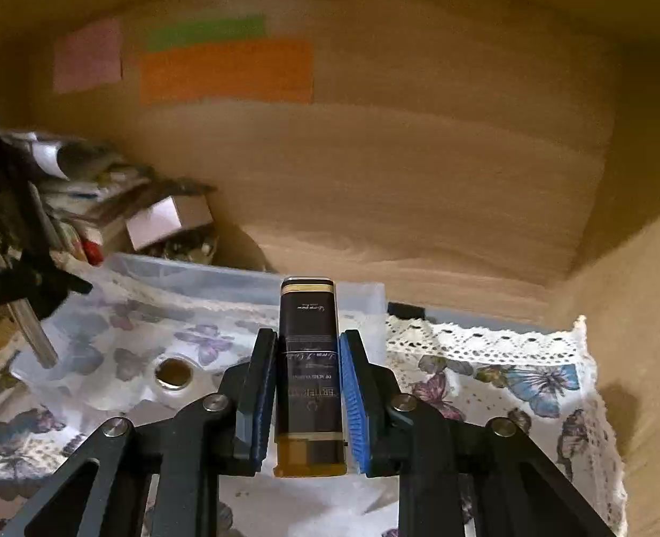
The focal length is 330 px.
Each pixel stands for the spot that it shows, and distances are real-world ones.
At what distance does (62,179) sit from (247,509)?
0.376 meters

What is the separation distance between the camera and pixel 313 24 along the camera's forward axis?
0.241 m

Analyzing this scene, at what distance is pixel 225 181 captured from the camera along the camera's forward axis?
1.138 feet

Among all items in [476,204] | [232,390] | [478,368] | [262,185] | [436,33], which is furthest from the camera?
[262,185]

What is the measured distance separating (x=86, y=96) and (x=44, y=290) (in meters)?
0.259

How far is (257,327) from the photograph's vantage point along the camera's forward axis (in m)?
0.312

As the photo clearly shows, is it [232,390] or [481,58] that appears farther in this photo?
[481,58]

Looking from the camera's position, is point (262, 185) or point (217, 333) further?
point (262, 185)

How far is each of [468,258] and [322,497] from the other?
27.7 cm

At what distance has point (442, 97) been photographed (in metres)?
0.260

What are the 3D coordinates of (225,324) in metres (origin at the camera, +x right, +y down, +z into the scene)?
(-0.102, 0.056, 0.312)

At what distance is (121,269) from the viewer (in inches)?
11.08

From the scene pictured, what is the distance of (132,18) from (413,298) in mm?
473

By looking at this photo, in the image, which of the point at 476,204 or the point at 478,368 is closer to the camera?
the point at 478,368

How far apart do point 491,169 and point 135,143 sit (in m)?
0.405

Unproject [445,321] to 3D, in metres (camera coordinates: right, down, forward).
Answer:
(0.115, 0.052, 0.310)

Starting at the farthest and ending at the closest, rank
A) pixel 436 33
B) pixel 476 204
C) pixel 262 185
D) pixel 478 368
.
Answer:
pixel 262 185 > pixel 476 204 > pixel 478 368 > pixel 436 33

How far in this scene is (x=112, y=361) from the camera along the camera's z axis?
0.251 metres

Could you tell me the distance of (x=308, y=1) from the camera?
22.8 cm

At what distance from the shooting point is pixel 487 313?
37.4cm

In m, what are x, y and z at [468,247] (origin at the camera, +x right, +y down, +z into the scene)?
(0.151, -0.022, 0.338)

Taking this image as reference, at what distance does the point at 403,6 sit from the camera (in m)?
0.218

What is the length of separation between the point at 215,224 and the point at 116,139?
0.591 feet
